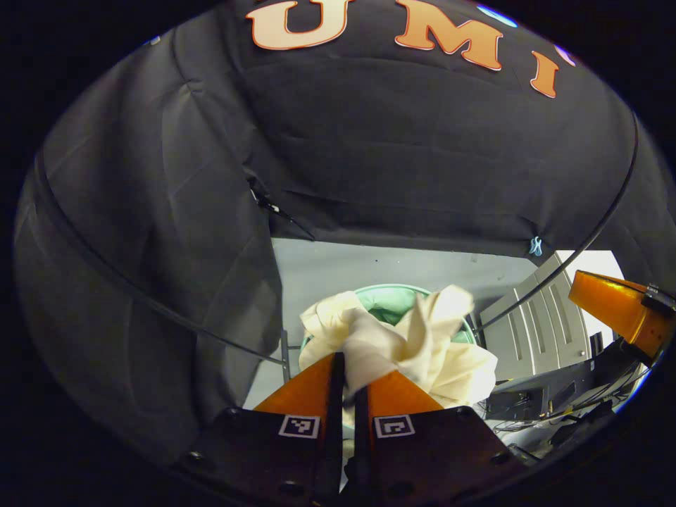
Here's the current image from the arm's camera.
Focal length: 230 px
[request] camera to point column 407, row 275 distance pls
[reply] 43.0 inches
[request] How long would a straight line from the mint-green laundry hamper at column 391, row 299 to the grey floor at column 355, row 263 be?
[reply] 24.4 inches
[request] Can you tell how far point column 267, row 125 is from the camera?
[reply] 26.2 inches
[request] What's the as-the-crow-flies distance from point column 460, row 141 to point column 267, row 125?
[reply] 27.3 inches
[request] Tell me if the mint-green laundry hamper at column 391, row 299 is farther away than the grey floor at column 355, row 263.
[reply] Nope
